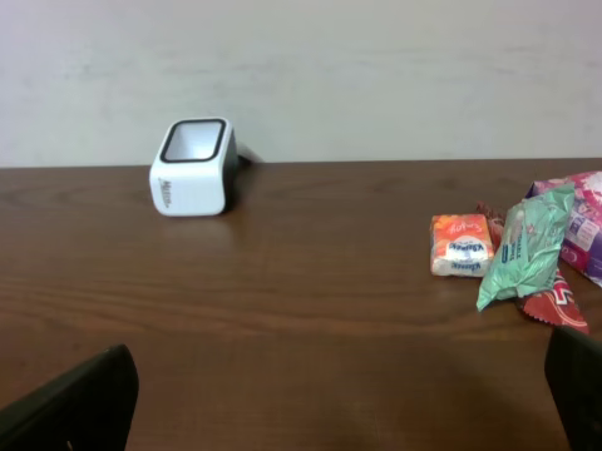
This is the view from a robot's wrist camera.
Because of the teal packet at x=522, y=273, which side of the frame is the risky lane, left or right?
right
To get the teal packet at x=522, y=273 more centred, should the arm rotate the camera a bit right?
yes
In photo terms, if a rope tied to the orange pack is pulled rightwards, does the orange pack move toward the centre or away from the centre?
away from the centre
